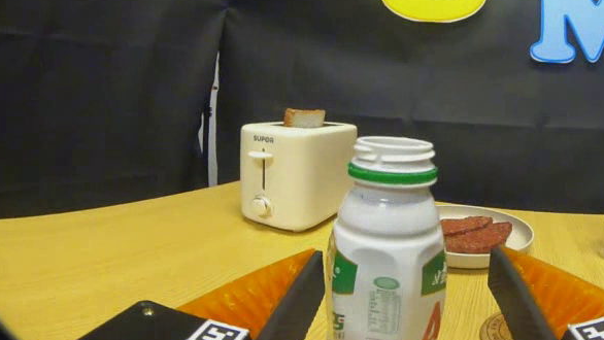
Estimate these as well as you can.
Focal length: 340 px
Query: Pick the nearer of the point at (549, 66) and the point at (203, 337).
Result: the point at (203, 337)
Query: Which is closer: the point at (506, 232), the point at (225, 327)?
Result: the point at (225, 327)
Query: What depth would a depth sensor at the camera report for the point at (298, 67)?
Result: approx. 83.9cm
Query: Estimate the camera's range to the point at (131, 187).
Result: approx. 81.0cm
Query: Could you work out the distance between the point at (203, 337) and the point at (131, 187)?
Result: approx. 84.2cm
